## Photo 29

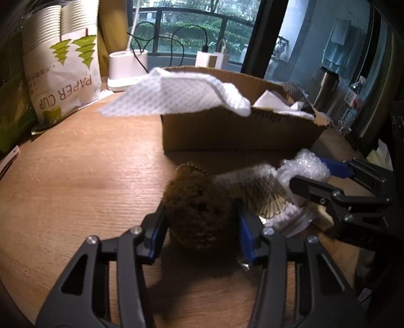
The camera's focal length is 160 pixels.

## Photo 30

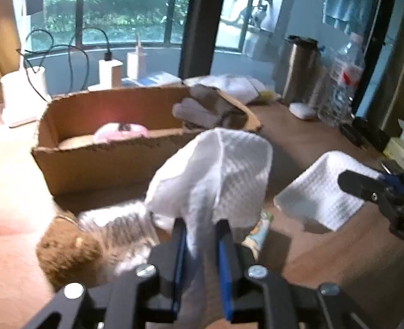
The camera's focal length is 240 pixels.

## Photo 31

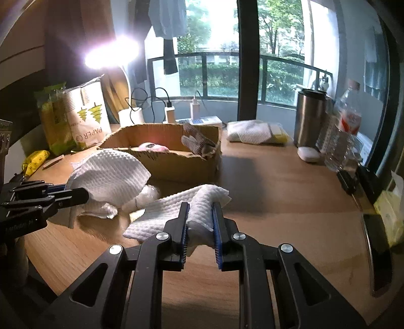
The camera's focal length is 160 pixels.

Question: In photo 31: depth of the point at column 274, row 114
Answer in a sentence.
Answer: From where the picture was taken, the point at column 274, row 114 is about 64.2 inches away.

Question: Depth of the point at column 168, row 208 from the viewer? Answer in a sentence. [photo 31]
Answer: The range from the camera to the point at column 168, row 208 is 5.5 inches.

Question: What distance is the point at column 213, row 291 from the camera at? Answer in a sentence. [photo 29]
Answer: Measured from the camera, the point at column 213, row 291 is 3.5 inches away.

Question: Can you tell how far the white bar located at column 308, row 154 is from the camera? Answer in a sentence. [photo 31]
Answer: From where the picture was taken, the white bar located at column 308, row 154 is about 12.4 inches away.

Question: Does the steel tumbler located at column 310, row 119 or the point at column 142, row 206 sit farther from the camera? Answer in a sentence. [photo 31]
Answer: Of the steel tumbler located at column 310, row 119 and the point at column 142, row 206, the one farther from the camera is the steel tumbler located at column 310, row 119.

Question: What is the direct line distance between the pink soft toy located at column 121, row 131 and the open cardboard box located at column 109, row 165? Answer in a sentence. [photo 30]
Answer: The distance from the pink soft toy located at column 121, row 131 to the open cardboard box located at column 109, row 165 is 2.8 inches.

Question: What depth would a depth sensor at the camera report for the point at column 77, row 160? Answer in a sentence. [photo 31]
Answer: The distance from the camera to the point at column 77, row 160 is 14.8 inches.

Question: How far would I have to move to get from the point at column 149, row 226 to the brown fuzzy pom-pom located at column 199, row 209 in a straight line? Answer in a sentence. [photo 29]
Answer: The distance of the point at column 149, row 226 from the brown fuzzy pom-pom located at column 199, row 209 is about 1.4 inches.

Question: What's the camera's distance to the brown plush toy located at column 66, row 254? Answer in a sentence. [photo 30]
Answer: From where the picture was taken, the brown plush toy located at column 66, row 254 is about 5.6 inches away.

